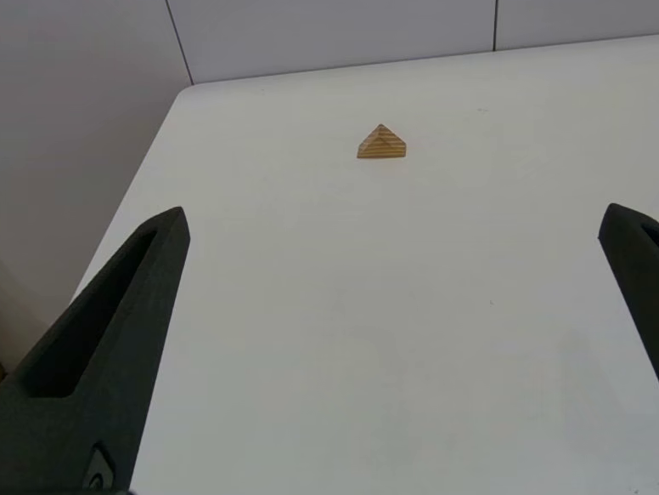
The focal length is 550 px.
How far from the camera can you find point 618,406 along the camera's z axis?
0.31m

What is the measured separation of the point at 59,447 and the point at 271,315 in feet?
1.10

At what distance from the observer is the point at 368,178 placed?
0.52 m

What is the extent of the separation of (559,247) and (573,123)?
190mm

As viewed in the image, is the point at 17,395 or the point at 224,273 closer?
the point at 17,395

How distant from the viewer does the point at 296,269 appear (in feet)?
1.43

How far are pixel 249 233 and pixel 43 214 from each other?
1.900 feet

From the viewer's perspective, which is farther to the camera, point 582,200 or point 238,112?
point 238,112

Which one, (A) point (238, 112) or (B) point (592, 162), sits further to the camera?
(A) point (238, 112)

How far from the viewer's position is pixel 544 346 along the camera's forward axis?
34.8 centimetres

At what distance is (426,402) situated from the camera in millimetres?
331

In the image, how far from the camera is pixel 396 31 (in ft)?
2.25

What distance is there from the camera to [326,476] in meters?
0.31

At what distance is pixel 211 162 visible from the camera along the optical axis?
0.57 meters

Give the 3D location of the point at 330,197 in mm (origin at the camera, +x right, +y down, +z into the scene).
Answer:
(2, -45, 500)

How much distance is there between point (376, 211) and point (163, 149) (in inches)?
10.41

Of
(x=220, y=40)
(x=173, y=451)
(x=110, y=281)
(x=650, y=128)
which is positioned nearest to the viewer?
(x=110, y=281)

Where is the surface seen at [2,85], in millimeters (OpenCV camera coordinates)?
(-437, -217, 757)

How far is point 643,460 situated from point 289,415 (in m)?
0.20

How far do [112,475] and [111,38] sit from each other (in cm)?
73.7

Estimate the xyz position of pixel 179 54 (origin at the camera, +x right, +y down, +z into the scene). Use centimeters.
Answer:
(-19.2, -25.0, 71.8)

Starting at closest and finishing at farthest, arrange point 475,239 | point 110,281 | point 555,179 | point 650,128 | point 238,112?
point 110,281
point 475,239
point 555,179
point 650,128
point 238,112

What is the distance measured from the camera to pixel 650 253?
99 mm
